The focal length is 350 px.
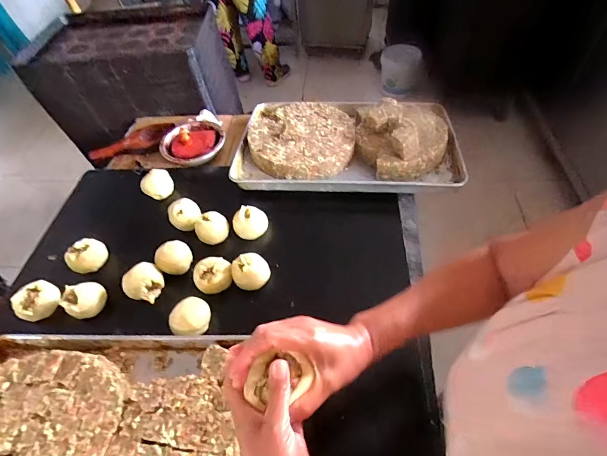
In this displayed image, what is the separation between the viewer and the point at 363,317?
15.99 inches

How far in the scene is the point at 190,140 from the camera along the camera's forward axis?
104.9 cm

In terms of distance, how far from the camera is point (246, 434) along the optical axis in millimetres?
322

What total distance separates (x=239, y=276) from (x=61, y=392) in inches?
14.00

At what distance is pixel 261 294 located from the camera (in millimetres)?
756

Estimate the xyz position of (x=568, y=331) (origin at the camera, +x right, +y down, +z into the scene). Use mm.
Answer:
(185, 72, 235)

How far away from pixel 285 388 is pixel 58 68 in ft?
4.10

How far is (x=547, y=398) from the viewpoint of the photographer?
0.23 metres

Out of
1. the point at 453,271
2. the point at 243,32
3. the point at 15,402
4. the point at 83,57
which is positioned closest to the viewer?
the point at 453,271

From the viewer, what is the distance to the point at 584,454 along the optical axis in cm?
19.6

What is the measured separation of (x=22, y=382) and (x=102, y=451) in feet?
0.68

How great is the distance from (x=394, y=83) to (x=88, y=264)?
2.34m

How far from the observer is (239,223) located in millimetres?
817

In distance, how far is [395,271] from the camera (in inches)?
34.76

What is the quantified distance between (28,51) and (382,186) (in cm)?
122.4

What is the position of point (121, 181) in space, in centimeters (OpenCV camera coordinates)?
(-49.9, -12.7, 96.5)

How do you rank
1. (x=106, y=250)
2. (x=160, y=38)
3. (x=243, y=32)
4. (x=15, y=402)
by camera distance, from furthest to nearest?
(x=243, y=32), (x=160, y=38), (x=106, y=250), (x=15, y=402)

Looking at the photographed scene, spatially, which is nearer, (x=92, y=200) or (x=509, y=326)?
(x=509, y=326)

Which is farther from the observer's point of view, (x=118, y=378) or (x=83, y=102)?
(x=83, y=102)

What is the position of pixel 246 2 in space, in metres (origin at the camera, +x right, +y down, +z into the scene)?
(-0.326, -1.301, 2.006)

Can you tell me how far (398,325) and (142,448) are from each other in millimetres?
455

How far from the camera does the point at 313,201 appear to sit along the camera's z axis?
35.86 inches

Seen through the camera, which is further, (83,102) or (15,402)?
(83,102)
